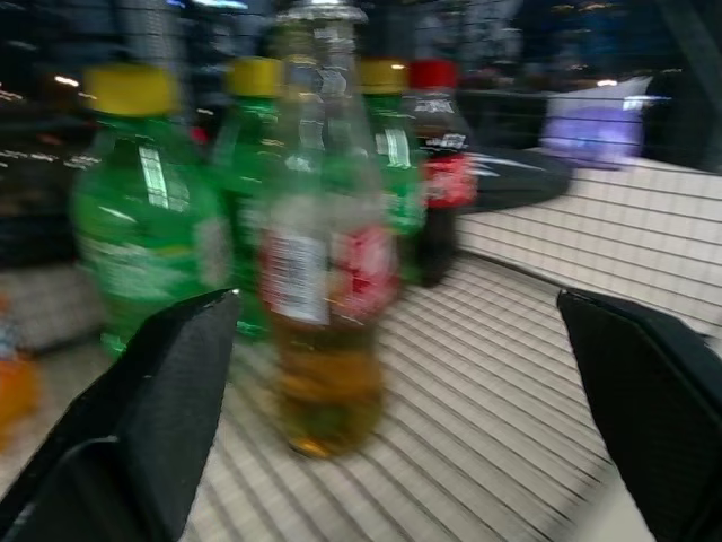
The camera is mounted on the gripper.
The image puts the surface at <425, 108> at a depth of 11.5 inches.
From the lens, the surface at <499, 308> is about 12.3 inches away.
The camera sees the surface at <508, 512> at a depth of 6.9 inches.
The surface at <332, 477> lies at roughly 7.5 inches from the camera.
In this image, the depth of the surface at <284, 323> is roughly 6.7 inches.
The distance between the camera and the surface at <115, 262> comes out to 7.4 inches.
Straight-line distance, the surface at <495, 516> to the surface at <332, 477>: 2.7 inches.
